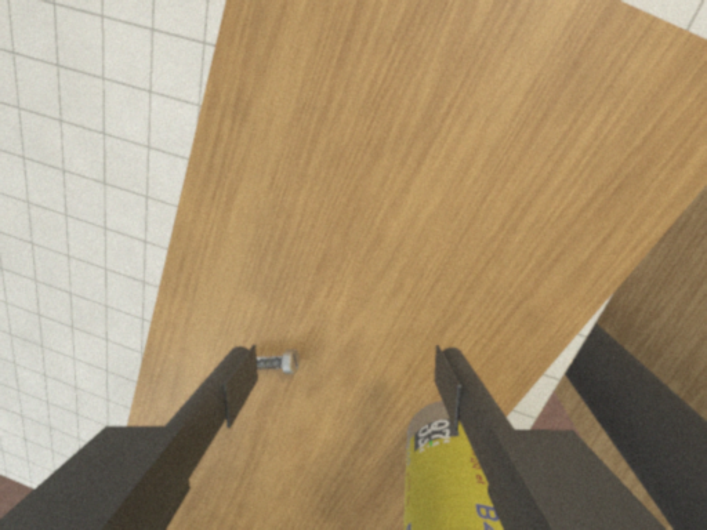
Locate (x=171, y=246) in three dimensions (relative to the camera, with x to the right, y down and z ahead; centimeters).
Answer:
(-11.2, -1.2, 19.6)

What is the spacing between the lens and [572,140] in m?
0.140

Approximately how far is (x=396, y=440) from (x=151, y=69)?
0.851ft

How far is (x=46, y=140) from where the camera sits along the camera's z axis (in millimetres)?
190

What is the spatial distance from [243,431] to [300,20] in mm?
256

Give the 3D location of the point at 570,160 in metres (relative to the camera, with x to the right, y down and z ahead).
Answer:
(0.098, -0.047, 0.142)

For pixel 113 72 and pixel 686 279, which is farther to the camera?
pixel 686 279

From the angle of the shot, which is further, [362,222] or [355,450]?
[355,450]

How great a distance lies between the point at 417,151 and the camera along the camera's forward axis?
15.3 centimetres

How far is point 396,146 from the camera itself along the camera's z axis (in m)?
0.154

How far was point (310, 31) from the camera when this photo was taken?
14.6 cm

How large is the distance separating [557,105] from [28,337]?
1.243ft

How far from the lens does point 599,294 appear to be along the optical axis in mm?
157

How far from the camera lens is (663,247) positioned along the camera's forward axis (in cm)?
56.3

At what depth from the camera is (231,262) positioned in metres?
0.191

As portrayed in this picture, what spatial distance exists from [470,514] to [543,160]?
0.506 feet

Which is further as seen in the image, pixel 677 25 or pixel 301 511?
pixel 301 511
